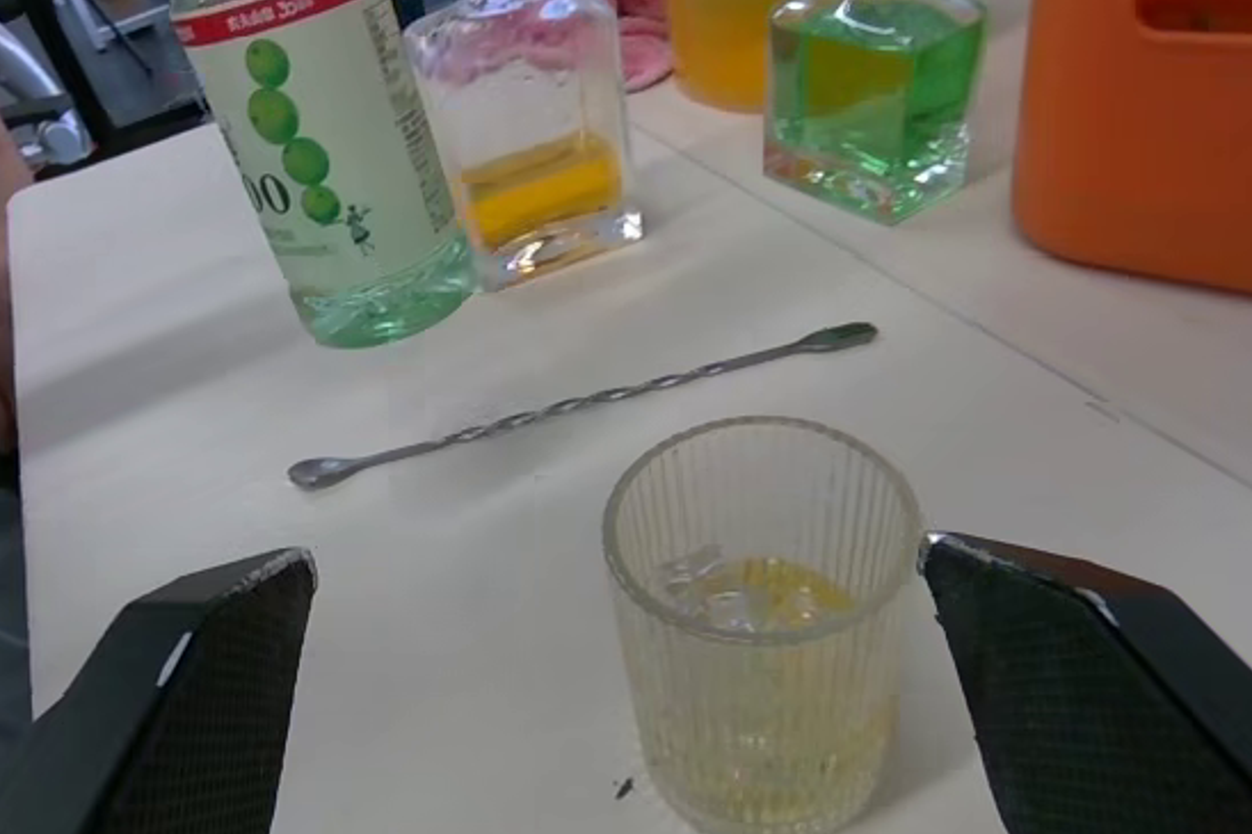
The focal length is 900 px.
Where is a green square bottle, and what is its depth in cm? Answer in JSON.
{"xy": [871, 49], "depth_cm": 38.6}
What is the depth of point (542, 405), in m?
0.373
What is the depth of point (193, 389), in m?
0.429
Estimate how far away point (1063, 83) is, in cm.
33.0
